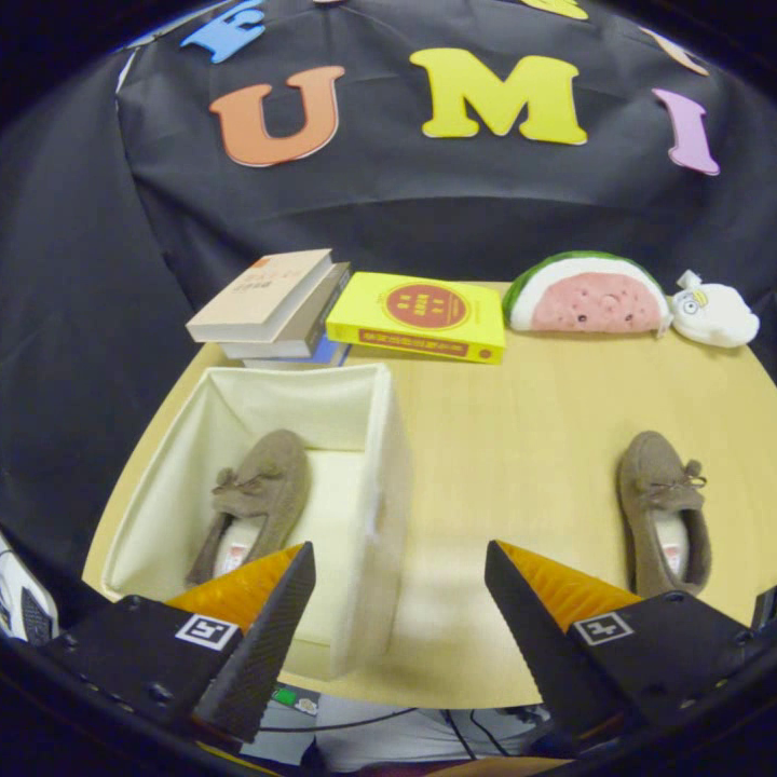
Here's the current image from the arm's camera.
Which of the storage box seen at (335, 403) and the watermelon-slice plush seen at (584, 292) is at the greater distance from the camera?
Probably the watermelon-slice plush.

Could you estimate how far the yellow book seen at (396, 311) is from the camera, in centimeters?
That's 52.2 cm.

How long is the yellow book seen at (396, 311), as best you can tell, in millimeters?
I'd guess 265 mm.

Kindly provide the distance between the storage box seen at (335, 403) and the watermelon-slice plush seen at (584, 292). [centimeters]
It's about 43.3 cm.

